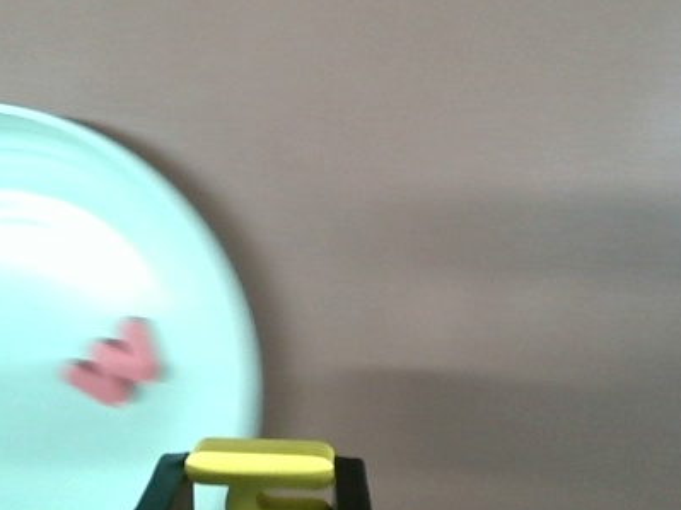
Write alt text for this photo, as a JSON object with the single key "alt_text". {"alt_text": "A gripper with dark jaws holds a yellow letter-like piece beside a mint-green plate with a pink zigzag-shaped piece on it, on a grey-brown surface."}
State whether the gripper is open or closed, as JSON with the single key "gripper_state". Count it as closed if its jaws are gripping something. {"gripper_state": "closed"}
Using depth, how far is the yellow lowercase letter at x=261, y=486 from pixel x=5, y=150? 16.2 cm.
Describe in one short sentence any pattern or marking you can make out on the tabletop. The tabletop is a plain grey-brown with no printed pattern, just soft darker bands of shadow or reflection across it.
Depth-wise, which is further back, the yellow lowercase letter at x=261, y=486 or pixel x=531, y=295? Pixel x=531, y=295.
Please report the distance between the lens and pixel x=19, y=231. 24.5 cm.
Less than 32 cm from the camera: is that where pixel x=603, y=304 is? Yes.
